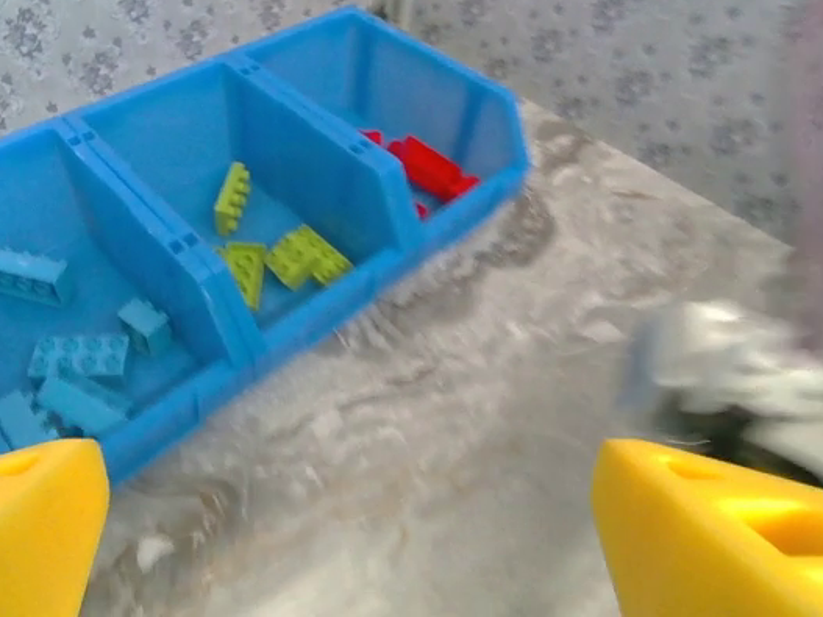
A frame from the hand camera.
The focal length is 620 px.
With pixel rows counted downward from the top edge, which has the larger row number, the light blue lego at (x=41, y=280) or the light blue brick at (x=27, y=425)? The light blue brick
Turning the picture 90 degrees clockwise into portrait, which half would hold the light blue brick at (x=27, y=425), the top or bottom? Top
